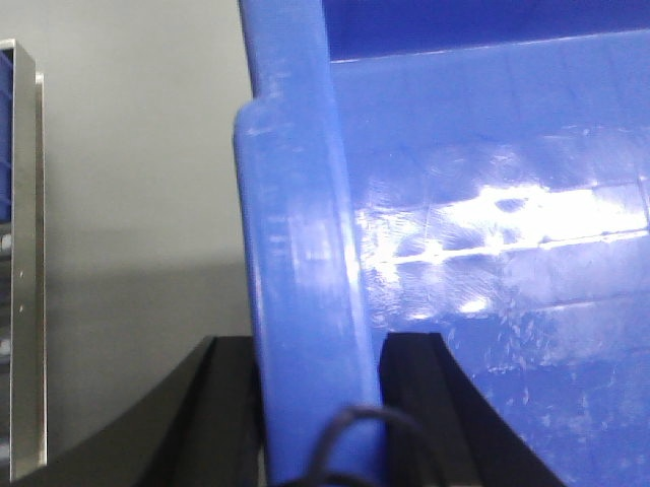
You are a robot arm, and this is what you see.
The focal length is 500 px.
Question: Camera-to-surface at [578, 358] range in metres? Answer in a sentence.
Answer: The range from the camera to the surface at [578, 358] is 0.260 m.

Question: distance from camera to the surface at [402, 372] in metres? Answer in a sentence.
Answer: The surface at [402, 372] lies at roughly 0.090 m from the camera.

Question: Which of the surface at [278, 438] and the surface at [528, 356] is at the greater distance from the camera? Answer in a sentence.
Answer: Between the surface at [278, 438] and the surface at [528, 356], the greater distance from the camera belongs to the surface at [528, 356].

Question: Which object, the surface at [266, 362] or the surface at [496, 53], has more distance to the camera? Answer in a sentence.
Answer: Of the surface at [266, 362] and the surface at [496, 53], the camera is farther from the surface at [496, 53].

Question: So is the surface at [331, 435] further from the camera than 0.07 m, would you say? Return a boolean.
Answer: True

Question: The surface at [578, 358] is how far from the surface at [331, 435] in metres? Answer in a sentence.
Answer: Between the surface at [331, 435] and the surface at [578, 358], the distance is 0.222 m.

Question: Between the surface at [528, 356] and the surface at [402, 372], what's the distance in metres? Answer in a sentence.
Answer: Taking depth into account, the surface at [528, 356] and the surface at [402, 372] are 0.191 m apart.

